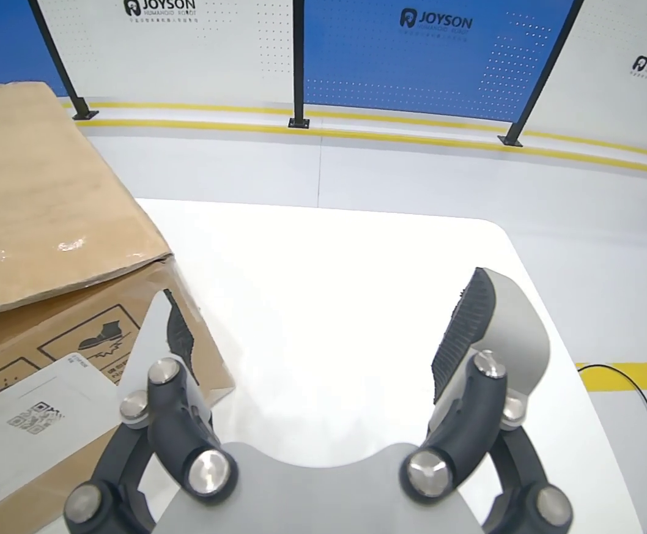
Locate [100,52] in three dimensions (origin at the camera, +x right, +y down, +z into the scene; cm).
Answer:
(-134.8, -128.0, 168.3)

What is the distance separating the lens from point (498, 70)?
5.626 feet

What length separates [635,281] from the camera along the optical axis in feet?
3.899

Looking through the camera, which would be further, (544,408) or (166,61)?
(166,61)

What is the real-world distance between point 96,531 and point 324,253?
0.298 m

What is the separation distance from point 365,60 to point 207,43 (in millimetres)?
936

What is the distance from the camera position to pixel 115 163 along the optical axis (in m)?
1.583

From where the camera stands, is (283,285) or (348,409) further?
(283,285)

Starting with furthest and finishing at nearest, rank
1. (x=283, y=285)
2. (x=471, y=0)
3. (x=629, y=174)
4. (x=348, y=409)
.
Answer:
(x=629, y=174)
(x=471, y=0)
(x=283, y=285)
(x=348, y=409)

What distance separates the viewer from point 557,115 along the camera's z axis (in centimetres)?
190.0

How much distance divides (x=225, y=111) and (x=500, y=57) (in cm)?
177.2

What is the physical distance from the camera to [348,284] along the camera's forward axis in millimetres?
318

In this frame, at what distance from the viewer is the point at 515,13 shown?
1.473 metres

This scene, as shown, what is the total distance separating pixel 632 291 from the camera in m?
1.146

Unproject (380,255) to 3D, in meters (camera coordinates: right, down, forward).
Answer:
(0.064, -0.009, 0.346)

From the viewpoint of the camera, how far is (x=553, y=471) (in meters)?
0.213

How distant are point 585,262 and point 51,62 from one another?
314.9 centimetres

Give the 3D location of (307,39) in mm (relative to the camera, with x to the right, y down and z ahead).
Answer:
(-103, -1305, 1645)

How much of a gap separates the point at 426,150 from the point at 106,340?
2.004 m

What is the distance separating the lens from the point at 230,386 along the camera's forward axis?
247 mm

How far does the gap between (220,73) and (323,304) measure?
204.0cm

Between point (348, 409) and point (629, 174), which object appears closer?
point (348, 409)

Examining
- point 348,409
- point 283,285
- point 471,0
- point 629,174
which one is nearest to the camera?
point 348,409
